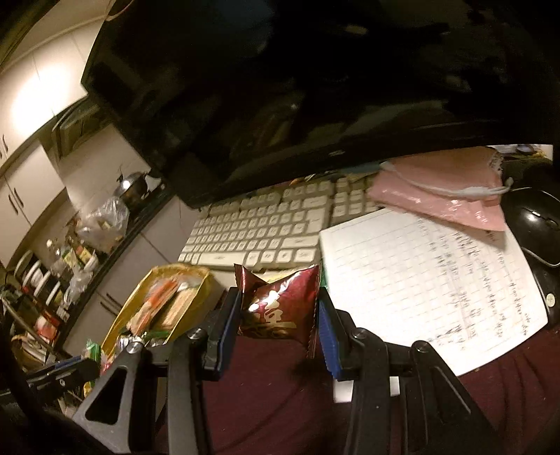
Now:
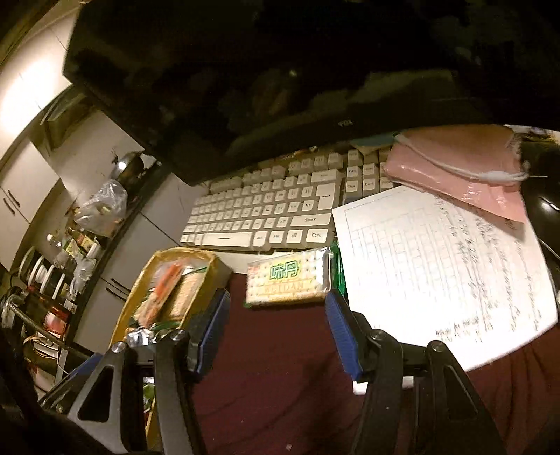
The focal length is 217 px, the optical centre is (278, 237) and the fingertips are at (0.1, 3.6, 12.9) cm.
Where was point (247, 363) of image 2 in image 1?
[234, 373]
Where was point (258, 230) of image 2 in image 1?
[251, 251]
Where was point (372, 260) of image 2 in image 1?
[355, 276]
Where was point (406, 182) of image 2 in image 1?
[389, 205]
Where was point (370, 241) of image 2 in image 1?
[353, 259]
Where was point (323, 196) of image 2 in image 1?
[312, 220]
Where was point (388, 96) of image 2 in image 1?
[379, 127]
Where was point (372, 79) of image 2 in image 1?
[365, 114]
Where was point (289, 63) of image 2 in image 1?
[291, 98]
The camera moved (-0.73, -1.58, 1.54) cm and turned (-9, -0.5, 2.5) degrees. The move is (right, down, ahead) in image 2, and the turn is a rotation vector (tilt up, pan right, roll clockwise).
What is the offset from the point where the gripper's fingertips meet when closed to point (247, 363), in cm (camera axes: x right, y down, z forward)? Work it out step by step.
In image 1: (234, 373)
Lens distortion: too large to triangulate
Estimated depth ~ 18.5 cm
Right of the camera ~ -3.0 cm
Down from the camera ~ 12.4 cm
From the fingertips = (right, down, depth) - fingertips = (-3.0, 12.4, 18.5) - (0.1, 3.6, 12.9) = (-3.1, 8.8, 5.6) cm
Is that point where the fingertips would close? no
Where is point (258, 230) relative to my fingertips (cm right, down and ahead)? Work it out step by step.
In image 1: (251, 251)
Lens distortion: small
Corrected for the turn = (251, 251) rotated by (9, 0.5, -2.5) degrees = (253, 218)
Disparity in y = 218 - 230 = -12 px
Pixels from centre = 218 - 237 = -19 px
Depth = (focal length * move down - pixels from centre * move ahead) / disparity = (217 * (-1.58) - (-19) * 1.54) / (-12) = (-342.86 - (-29.26)) / (-12) = -313.6 / (-12) = 26.1 cm
Right of the camera = (x - centre x) * depth / focal length = (258 - 278) * 26.1 / 217 = -2.4 cm
Down from the camera = (y - centre y) * depth / focal length = (230 - 237) * 26.1 / 217 = -0.8 cm
From the fingertips = (right, down, depth) - fingertips = (-2.4, -0.8, 26.1) - (0.1, 3.6, 12.9) = (-2.5, -4.4, 13.2) cm
Is that point where the fingertips would close? no
